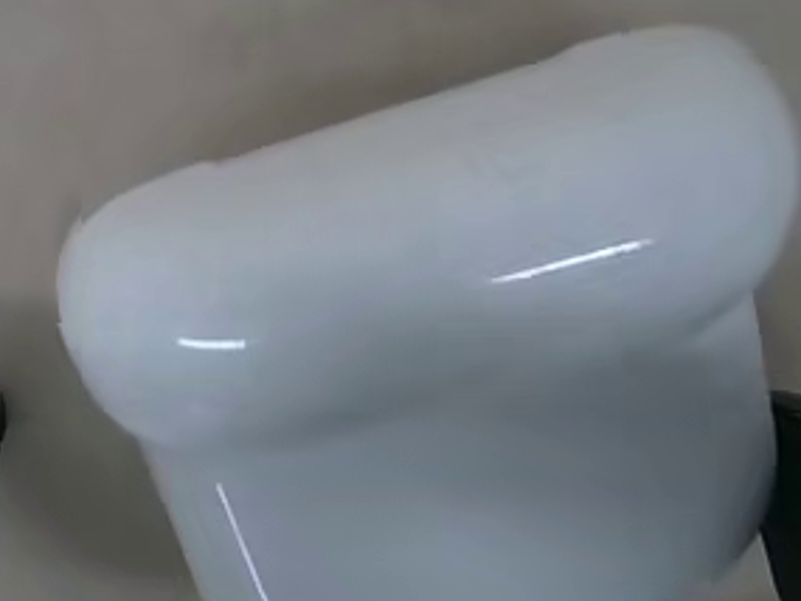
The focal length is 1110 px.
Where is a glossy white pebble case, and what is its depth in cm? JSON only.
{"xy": [425, 352], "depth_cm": 7.6}
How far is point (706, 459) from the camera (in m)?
0.084
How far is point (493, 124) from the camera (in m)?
0.073
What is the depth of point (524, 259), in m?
0.073
